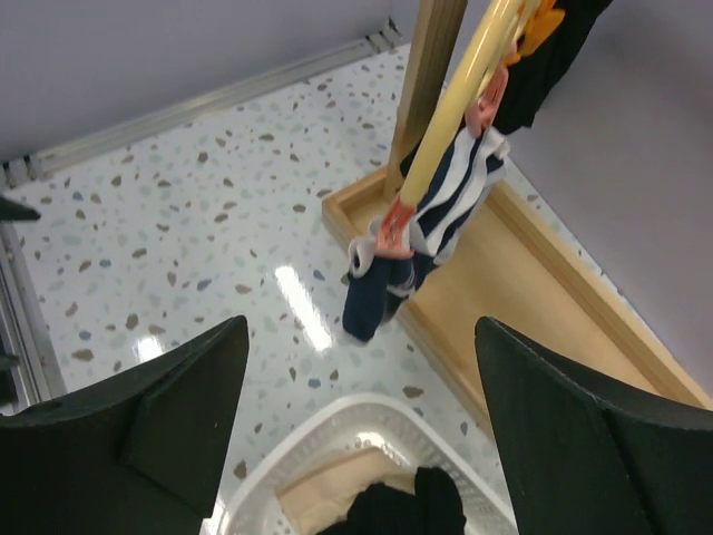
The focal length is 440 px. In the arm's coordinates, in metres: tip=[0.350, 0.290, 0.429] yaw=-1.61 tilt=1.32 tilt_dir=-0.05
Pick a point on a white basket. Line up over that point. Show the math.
White basket: pixel (362, 420)
Where the gripper would land: (338, 436)
Error right in the image: about 0.026 m
Error up in the image: about 0.015 m
Image right, in the arm's axes = (cos(yaw), sin(yaw)) = (cos(-1.61), sin(-1.61)) = (-0.039, -0.999)
Image up, in the arm's axes = (-sin(yaw), cos(yaw)) = (0.999, -0.039)
Move = error right * image right + error up * image up = 0.026 * (-0.039, -0.999) + 0.015 * (0.999, -0.039) = (0.014, -0.027) m
Goal = tip + move = (0.350, 0.290) + (0.014, -0.027) = (0.364, 0.263) m
Distance to move = sqrt(0.014^2 + (-0.027)^2) = 0.030 m
Already lined up (within 0.02 m)? 0.030 >= 0.02, so no
